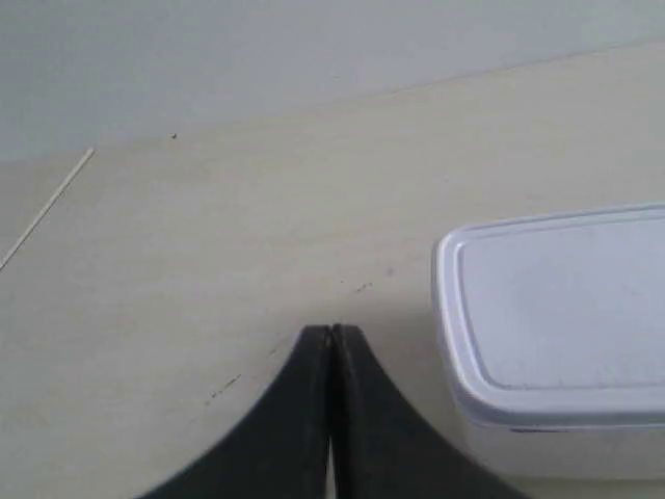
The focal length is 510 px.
Kindly provide the distance between the container near (561, 322) and pixel (534, 445). (Unit: centimetres) Answer in a sentence.
Answer:
Going straight from the container near (561, 322) to pixel (534, 445) covers 5.6 cm.
Looking at this photo, is pixel (236, 391) or pixel (449, 296) farther from where the picture was taken? Answer in a sentence.
Answer:
From the camera's viewpoint, the farther of pixel (236, 391) and pixel (449, 296) is pixel (236, 391).
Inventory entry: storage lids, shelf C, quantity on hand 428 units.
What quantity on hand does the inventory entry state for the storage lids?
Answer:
The entry states a quantity of 428 units.
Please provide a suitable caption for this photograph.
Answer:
A robot gripper above a pale work surface.
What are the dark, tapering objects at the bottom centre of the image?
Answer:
They appear to be the fingers of a gripper.
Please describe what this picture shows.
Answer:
The picture shows a pale, lightly marked surface with a white, round-cornered container at the right, a thin light-coloured strip at the left, and dark gripper fingers at the bottom.
